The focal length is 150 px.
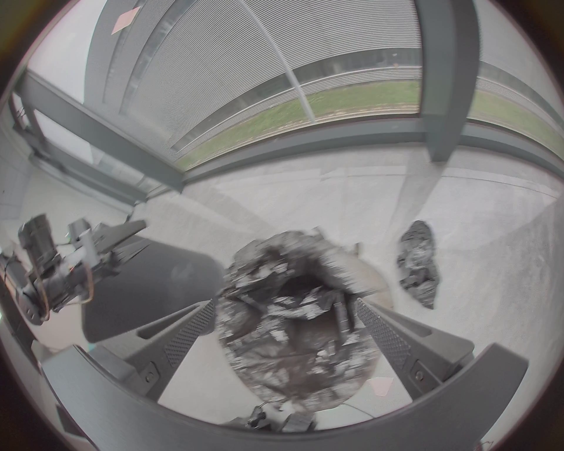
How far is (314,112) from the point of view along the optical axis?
0.44 m

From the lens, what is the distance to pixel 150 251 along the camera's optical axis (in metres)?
0.31

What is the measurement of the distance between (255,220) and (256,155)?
0.954 ft

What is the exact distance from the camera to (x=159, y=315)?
0.27 meters

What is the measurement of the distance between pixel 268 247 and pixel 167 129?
85.8 cm

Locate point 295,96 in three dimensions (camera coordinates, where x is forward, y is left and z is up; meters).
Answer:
(0.392, -0.041, 0.411)

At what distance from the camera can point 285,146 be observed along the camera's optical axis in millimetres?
547

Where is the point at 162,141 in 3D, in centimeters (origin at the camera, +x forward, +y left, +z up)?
(67.9, 70.2, 49.5)

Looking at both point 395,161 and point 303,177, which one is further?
point 303,177

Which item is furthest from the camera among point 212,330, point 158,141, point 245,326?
point 158,141

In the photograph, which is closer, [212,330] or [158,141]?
[212,330]

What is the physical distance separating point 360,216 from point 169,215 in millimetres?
1326

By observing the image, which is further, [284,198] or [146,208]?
[146,208]

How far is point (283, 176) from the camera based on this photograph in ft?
1.84

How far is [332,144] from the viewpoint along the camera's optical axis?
18.67 inches

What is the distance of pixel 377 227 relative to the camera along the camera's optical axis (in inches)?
13.83

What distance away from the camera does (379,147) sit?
40.3cm

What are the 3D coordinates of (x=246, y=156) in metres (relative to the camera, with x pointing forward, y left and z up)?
(0.653, 0.166, 0.316)

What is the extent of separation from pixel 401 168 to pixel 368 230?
21.7cm

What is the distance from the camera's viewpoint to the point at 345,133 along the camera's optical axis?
0.43m

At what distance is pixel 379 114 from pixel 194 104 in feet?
2.21

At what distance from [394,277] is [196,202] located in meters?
1.01

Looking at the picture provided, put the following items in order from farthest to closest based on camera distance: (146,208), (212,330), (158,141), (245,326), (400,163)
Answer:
1. (146,208)
2. (158,141)
3. (212,330)
4. (400,163)
5. (245,326)
